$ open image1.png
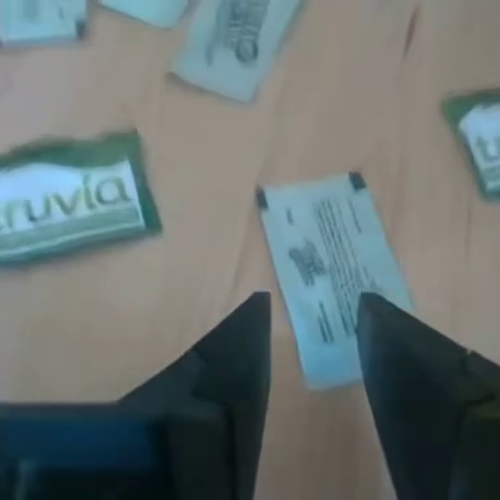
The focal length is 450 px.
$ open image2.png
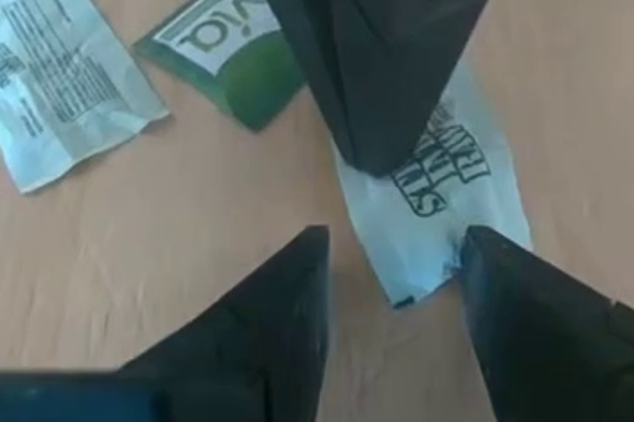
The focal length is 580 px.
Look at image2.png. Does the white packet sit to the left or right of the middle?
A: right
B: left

A

